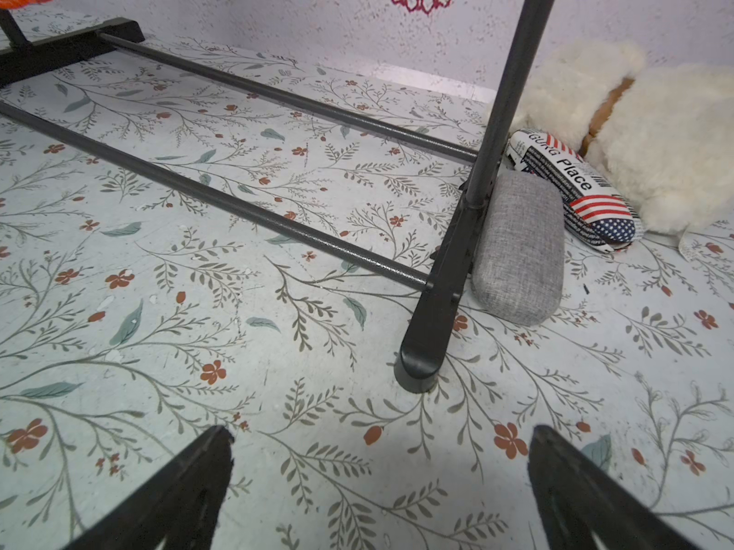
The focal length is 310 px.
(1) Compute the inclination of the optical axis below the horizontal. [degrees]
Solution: 51
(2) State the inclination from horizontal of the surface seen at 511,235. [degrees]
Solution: 8
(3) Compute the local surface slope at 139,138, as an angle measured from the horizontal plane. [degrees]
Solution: 0
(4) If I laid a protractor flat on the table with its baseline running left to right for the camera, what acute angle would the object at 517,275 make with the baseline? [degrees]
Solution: 66
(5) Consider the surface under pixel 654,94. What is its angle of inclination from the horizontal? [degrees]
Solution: 37
